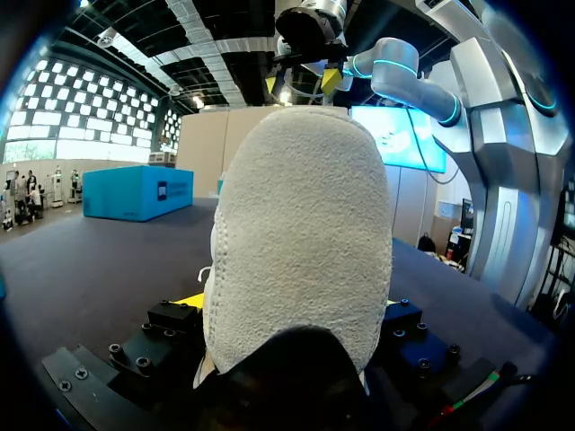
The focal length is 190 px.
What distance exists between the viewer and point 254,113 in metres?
2.170

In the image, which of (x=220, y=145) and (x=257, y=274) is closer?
(x=257, y=274)

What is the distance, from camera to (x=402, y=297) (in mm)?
169

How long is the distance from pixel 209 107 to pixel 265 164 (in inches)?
278.62

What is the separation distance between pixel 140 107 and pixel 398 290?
22.199 ft

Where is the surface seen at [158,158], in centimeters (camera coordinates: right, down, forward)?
(-275.4, -132.3, 327.7)

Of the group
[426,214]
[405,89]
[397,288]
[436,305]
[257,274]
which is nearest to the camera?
[257,274]

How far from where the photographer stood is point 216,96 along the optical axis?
512.6 centimetres

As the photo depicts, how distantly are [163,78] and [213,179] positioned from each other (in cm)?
465.4

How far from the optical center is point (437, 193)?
7.204ft

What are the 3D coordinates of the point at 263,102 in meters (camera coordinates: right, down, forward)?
(-0.703, -3.654, 5.108)

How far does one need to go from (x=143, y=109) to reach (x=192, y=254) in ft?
21.712

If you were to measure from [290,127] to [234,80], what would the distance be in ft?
19.097

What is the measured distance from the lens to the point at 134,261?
0.189 m

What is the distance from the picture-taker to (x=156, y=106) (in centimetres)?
436.5

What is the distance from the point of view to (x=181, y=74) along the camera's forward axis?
3779mm

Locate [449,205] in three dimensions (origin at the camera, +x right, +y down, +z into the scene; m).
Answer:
(2.323, -0.207, 1.953)

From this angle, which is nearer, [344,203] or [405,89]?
[344,203]

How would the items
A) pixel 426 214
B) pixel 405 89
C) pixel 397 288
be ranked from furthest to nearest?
pixel 426 214
pixel 405 89
pixel 397 288

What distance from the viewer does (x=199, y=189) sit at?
2439mm

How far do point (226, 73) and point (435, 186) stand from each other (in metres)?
5.361

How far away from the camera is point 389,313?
65mm

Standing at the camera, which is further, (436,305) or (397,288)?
(397,288)
